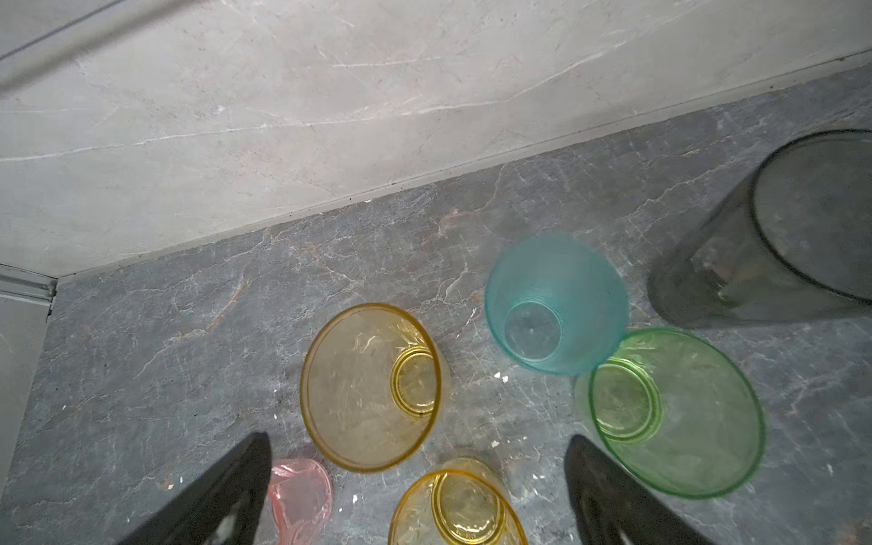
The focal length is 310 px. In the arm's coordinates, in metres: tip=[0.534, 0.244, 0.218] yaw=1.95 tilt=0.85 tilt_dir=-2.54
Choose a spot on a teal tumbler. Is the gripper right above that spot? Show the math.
Teal tumbler: pixel (534, 307)
Where the gripper would land: (468, 412)
Offset right in the picture ≈ 0.067 m
Offset up in the picture ≈ 0.085 m
Picture right, in the arm's axes = (cos(yaw), sin(yaw)) = (cos(1.95), sin(1.95)) = (-0.370, 0.929)
Picture up, in the arm's axes = (-sin(yaw), cos(yaw)) = (-0.929, -0.370)
Move = offset right · picture right + offset up · picture up = 0.067 · (-0.370, 0.929) + 0.085 · (-0.929, -0.370) = (-0.104, 0.031) m
New position = tip + move = (0.534, 0.244) + (-0.104, 0.031) = (0.430, 0.275) m
Length of the move = √((-0.104)² + 0.031²) = 0.109 m
Lined up (within 0.02 m)? 0.109 ≥ 0.02, so no
